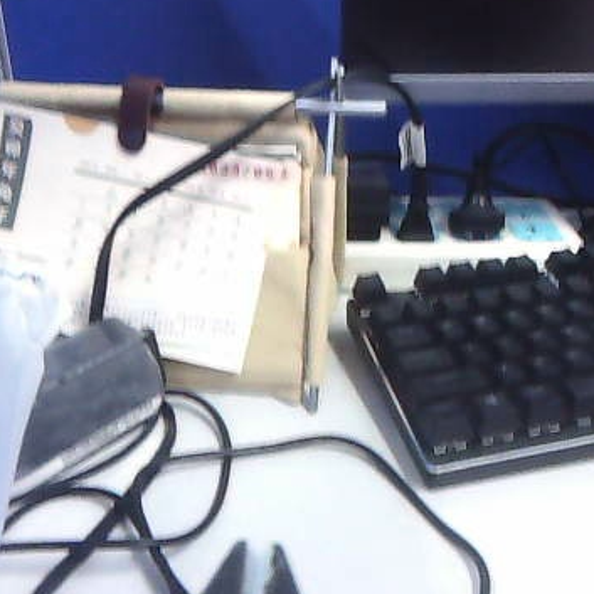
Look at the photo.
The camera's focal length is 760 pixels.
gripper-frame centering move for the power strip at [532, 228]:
right: 138 millimeters, then down: 156 millimeters
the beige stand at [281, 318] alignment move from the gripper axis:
left: 18 millimeters, then down: 134 millimeters
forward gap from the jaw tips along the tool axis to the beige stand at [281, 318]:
247 millimeters
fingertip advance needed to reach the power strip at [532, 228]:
386 millimeters
